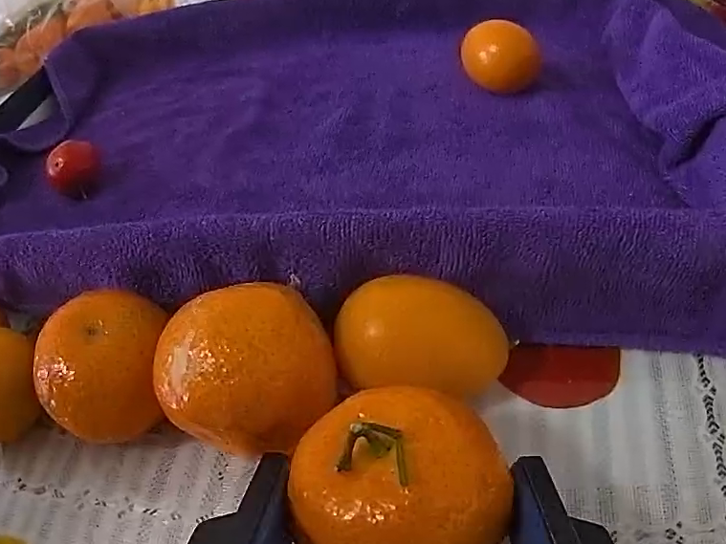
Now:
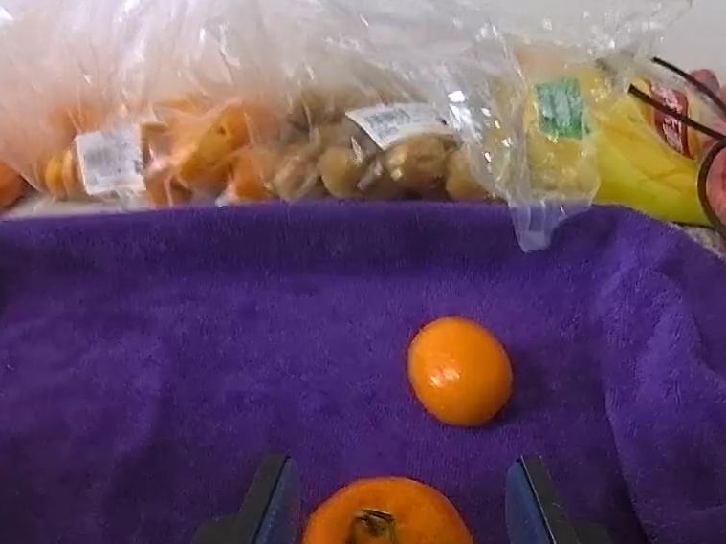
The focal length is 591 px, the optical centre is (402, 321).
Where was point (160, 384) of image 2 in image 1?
[261, 96]
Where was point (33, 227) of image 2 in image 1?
[145, 20]
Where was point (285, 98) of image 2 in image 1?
out of view
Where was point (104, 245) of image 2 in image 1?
[208, 25]
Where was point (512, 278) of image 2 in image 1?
[539, 25]
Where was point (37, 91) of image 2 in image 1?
out of view
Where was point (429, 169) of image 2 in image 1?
out of view
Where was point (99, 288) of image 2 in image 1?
[202, 59]
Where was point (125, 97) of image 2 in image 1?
out of view
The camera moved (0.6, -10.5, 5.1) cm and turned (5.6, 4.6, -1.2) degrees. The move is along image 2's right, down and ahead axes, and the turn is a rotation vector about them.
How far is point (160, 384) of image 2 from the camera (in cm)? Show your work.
Same point in image 1: (261, 96)
Lens distortion: too large to triangulate
Depth: about 20.7 cm
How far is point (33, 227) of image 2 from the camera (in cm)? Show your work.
Same point in image 1: (145, 20)
Lens distortion: too large to triangulate
Depth: about 24.0 cm
